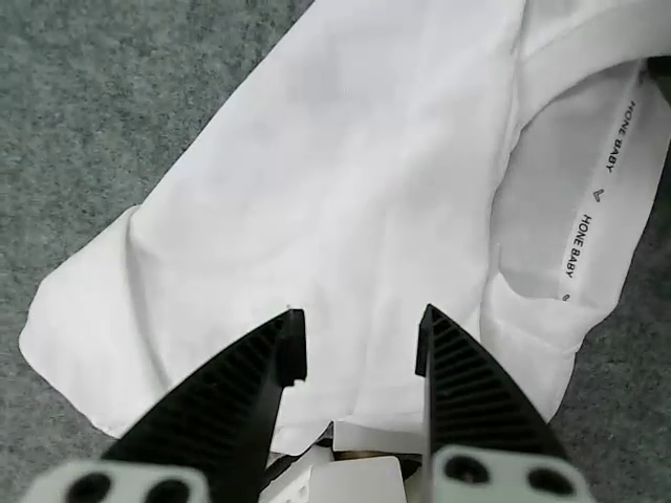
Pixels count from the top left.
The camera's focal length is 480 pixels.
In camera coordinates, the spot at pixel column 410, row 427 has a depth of 23cm.
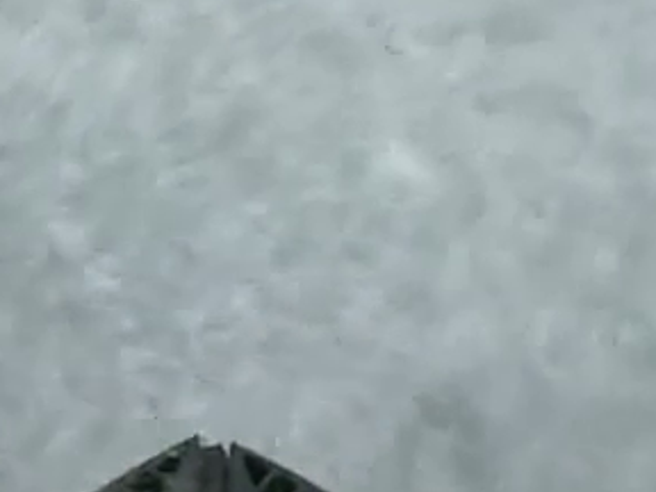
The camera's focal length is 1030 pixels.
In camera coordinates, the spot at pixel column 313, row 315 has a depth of 22cm.
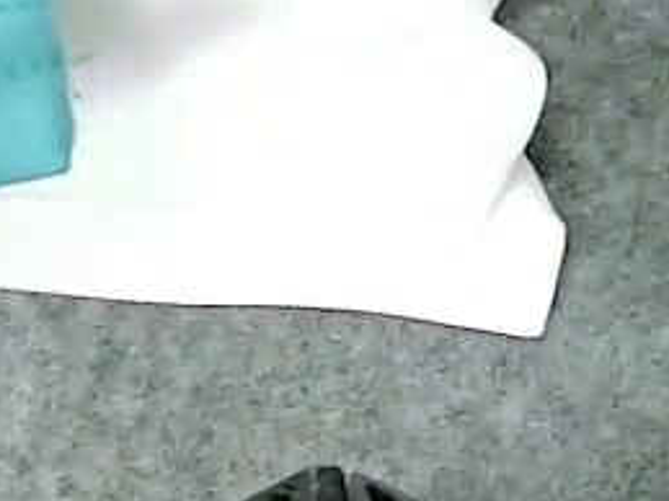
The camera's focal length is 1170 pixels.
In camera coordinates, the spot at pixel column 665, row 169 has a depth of 18cm.
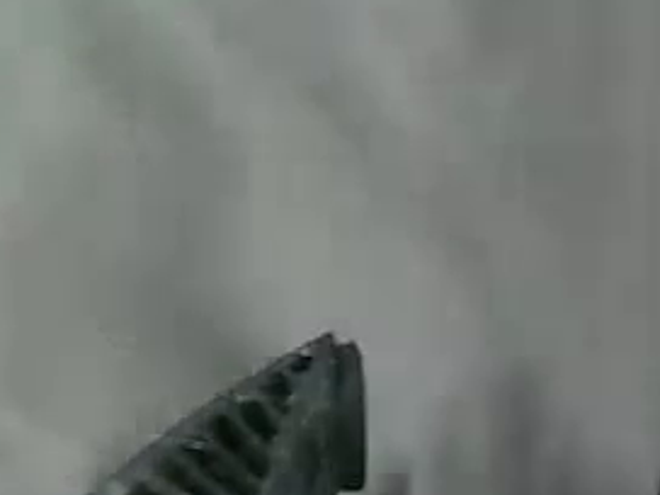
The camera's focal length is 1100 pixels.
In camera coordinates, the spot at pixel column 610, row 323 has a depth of 22cm.
